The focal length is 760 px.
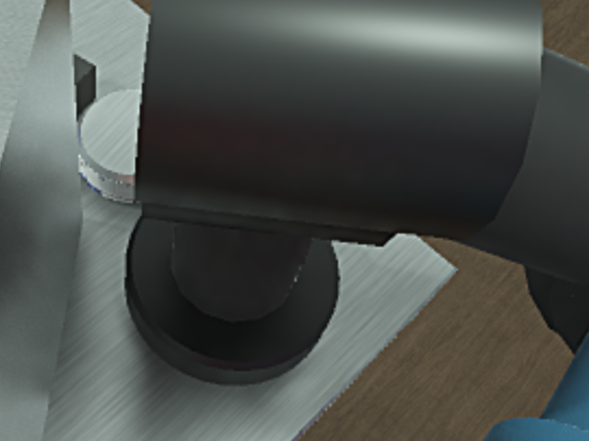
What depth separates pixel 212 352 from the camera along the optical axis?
46.5 cm

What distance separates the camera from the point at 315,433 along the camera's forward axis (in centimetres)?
127.5

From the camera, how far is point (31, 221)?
1.058 ft

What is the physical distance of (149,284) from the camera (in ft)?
1.569

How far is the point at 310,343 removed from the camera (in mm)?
486

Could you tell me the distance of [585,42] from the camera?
1874 millimetres

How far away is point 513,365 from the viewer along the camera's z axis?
1.409m

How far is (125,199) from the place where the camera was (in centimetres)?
53.5

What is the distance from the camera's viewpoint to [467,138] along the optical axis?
236 millimetres
